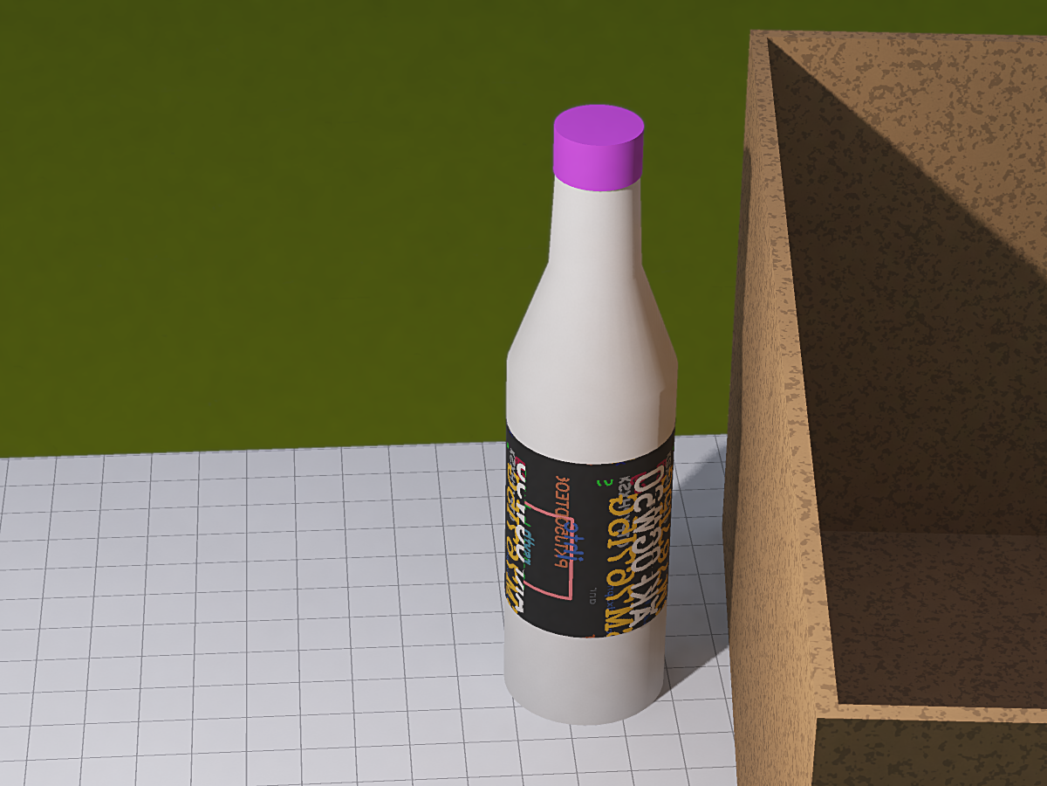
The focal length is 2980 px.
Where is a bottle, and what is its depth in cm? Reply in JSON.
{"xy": [590, 445], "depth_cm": 102.7}
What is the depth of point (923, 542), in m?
1.188
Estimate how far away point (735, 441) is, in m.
1.123
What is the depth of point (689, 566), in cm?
117.8
